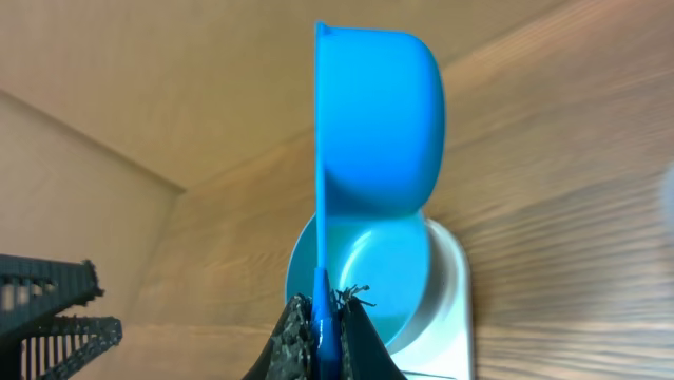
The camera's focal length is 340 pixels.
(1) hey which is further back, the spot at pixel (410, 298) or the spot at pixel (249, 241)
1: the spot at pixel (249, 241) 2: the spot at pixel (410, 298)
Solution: 1
